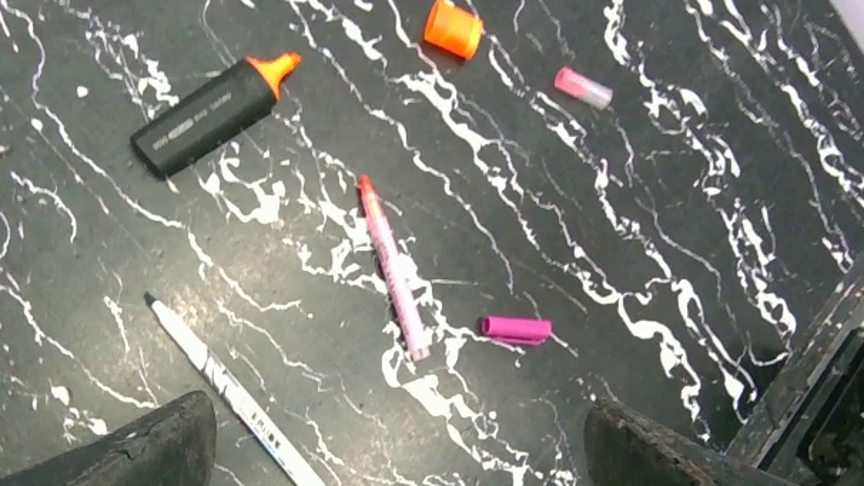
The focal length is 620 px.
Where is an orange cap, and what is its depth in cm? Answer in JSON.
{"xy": [451, 26], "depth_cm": 36.7}
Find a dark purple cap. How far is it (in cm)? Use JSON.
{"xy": [516, 329], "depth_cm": 36.1}
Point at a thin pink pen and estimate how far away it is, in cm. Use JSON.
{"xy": [392, 265], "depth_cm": 33.7}
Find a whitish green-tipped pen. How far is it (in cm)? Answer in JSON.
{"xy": [238, 396], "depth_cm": 30.0}
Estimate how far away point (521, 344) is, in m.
0.372
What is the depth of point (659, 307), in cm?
41.8
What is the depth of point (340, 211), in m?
0.340
